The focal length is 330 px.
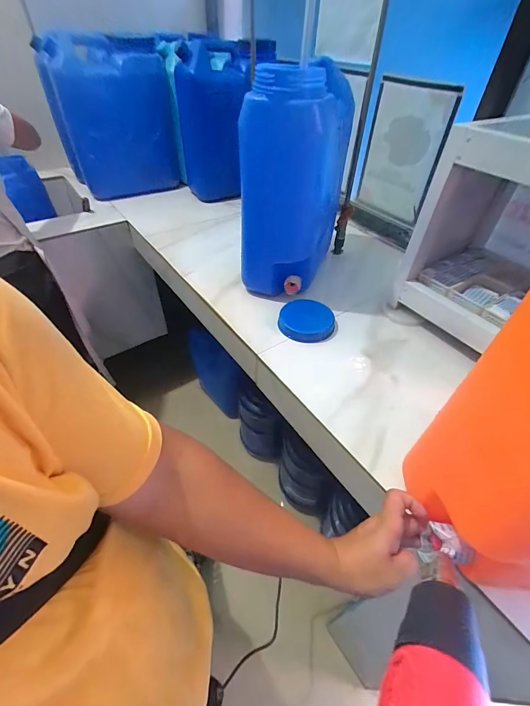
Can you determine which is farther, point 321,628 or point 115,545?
point 321,628

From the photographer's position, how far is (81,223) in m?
1.064

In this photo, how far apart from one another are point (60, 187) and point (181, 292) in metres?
0.954

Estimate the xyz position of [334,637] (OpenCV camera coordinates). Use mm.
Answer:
(210, 862, 999)

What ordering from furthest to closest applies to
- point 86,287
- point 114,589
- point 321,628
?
point 86,287
point 321,628
point 114,589

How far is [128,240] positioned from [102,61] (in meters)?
0.579

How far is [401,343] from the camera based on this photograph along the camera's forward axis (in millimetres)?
696

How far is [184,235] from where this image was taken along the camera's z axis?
3.450ft

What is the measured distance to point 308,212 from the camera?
679 mm

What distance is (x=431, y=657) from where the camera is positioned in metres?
0.237

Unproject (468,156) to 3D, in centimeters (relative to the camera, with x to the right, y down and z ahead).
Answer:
(32.3, -31.3, 52.5)

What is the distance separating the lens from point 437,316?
2.294 ft

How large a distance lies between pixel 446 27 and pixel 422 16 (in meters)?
0.095

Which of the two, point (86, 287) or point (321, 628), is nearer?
point (321, 628)

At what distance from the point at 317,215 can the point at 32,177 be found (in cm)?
111.1

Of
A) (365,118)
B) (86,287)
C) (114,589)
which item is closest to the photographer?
(114,589)

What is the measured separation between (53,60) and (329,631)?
1.919 metres

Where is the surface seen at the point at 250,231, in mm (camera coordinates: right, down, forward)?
(-30, -263, 714)

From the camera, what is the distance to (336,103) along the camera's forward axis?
1.979 feet

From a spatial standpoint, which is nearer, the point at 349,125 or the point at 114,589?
the point at 114,589

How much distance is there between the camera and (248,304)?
0.777m

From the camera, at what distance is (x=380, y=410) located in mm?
580

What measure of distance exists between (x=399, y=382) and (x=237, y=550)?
42.6 centimetres
